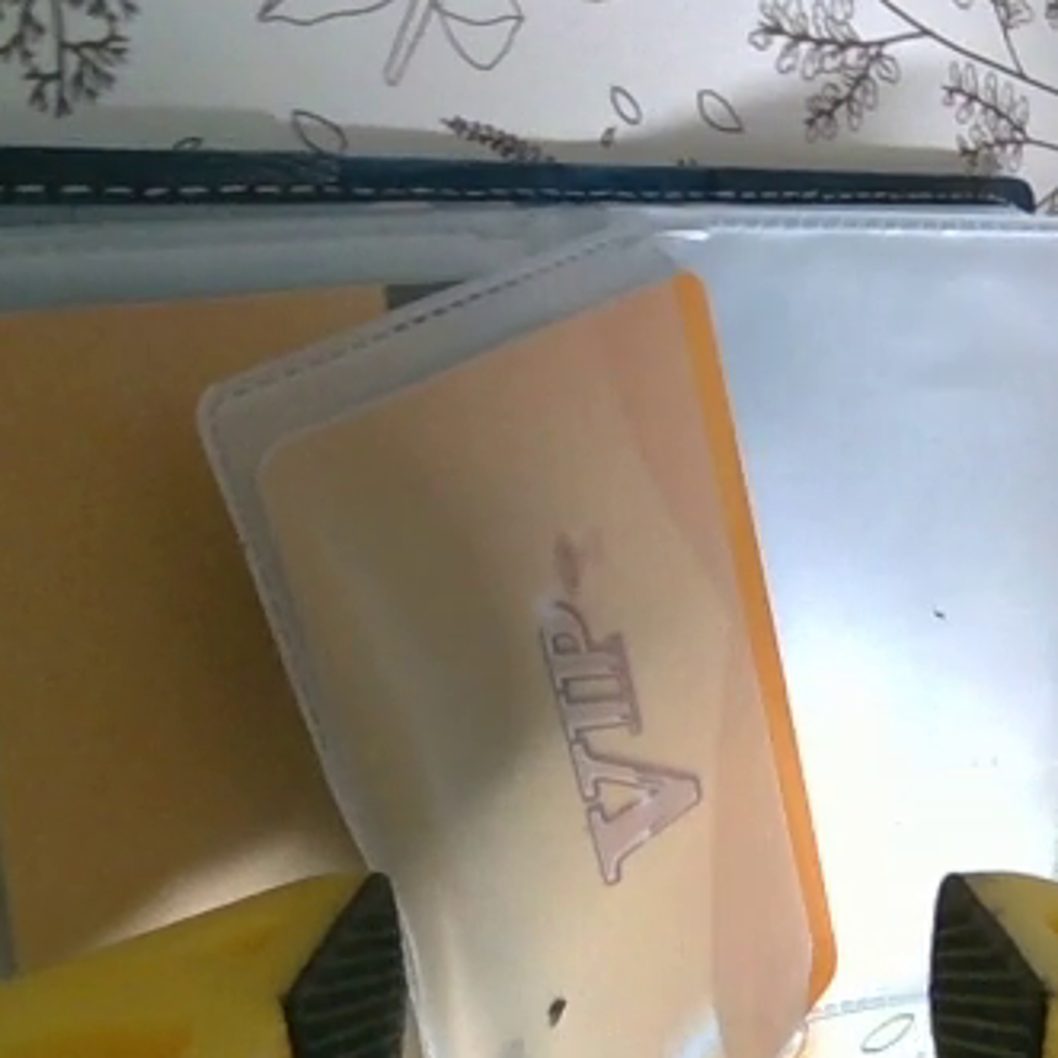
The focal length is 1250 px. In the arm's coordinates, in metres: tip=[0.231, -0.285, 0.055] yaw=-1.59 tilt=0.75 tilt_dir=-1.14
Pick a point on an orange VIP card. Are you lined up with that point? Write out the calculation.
Orange VIP card: at (516, 554)
Going straight down, the gripper lands at: (522, 846)
Gap right in the image ≈ 0.002 m
Gap up in the image ≈ 0.026 m
Image right, in the arm's axes = (cos(yaw), sin(yaw)) = (cos(-1.59), sin(-1.59)) = (-0.019, -1.000)
Image up, in the arm's axes = (-sin(yaw), cos(yaw)) = (1.000, -0.019)
Move = gap right × image right + gap up × image up = 0.002 × (-0.019, -1.000) + 0.026 × (1.000, -0.019) = (0.026, -0.002) m
Goal = tip + move = (0.231, -0.285) + (0.026, -0.002) = (0.257, -0.287) m
Length of the move = √(0.026² + (-0.002)²) = 0.026 m
Lined up (within 0.02 m)? 0.026 ≥ 0.02, so no
